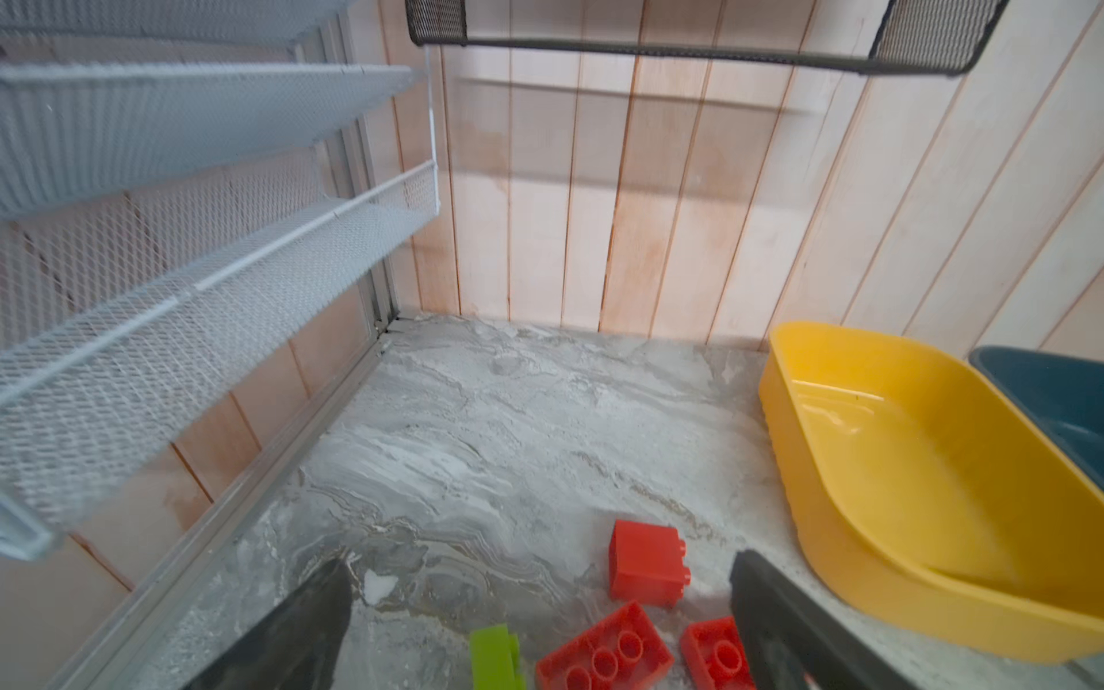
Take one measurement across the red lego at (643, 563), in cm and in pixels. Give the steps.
Physical size: about 4.6 cm
Opposite edges: (609, 558), (689, 570)
Size in the image = sqrt((689 - 609)^2 + (570 - 558)^2) = 81 px
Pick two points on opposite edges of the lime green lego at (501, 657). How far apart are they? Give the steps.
Physical size: about 2.3 cm
Opposite edges: (471, 660), (519, 656)
Size in the image = sqrt((519 - 471)^2 + (660 - 656)^2) = 48 px
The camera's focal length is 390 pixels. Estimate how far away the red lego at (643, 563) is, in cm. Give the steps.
Distance from the camera = focal length * physical size / size in the image = 390 * 4.6 / 81 = 22.1 cm
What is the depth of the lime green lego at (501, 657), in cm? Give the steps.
Distance from the camera = focal length * physical size / size in the image = 390 * 2.3 / 48 = 18.7 cm
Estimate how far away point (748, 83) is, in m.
0.346
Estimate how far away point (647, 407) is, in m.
0.366
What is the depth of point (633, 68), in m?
0.354
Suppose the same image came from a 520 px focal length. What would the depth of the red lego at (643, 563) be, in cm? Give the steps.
Distance from the camera = focal length * physical size / size in the image = 520 * 4.6 / 81 = 29.5 cm
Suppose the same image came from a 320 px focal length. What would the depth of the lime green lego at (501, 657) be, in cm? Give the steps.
Distance from the camera = focal length * physical size / size in the image = 320 * 2.3 / 48 = 15.3 cm
